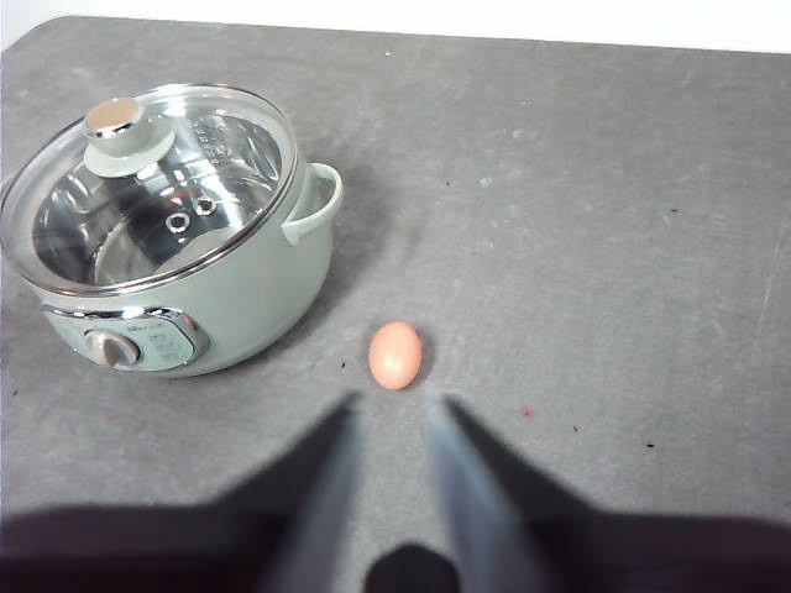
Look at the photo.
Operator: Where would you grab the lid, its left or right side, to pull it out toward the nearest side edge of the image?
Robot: left
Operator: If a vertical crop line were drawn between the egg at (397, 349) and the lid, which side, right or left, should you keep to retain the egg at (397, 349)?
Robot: right
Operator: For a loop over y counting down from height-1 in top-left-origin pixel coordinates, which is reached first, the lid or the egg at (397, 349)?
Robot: the egg
